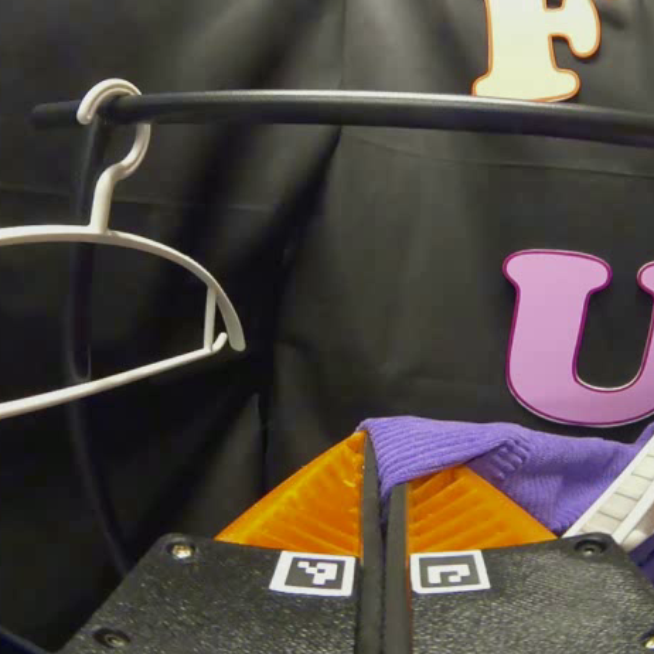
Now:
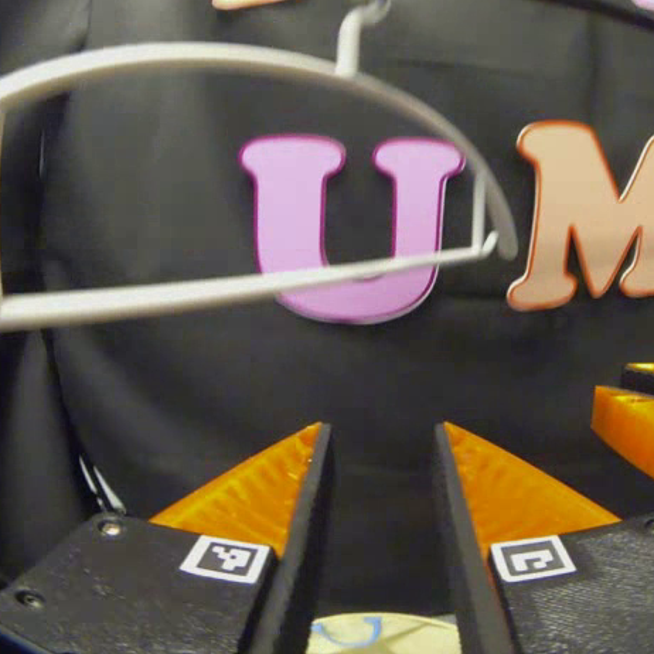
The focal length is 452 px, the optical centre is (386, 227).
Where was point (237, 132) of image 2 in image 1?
[499, 242]
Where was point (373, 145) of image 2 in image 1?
[638, 264]
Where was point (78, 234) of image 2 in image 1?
[325, 326]
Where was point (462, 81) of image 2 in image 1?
out of view
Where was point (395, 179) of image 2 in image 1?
out of view
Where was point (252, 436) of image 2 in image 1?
hidden
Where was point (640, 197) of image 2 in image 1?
out of view
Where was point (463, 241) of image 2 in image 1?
out of view
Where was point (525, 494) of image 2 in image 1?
on the gripper
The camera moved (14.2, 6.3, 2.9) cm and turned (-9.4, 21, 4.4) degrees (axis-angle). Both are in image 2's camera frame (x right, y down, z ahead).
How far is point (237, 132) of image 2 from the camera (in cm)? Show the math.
Match in image 1: (499, 242)
Lens distortion: too large to triangulate
Depth ≈ 58.6 cm
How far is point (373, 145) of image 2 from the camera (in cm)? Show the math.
Match in image 1: (638, 264)
Lens distortion: too large to triangulate
Depth ≈ 59.5 cm
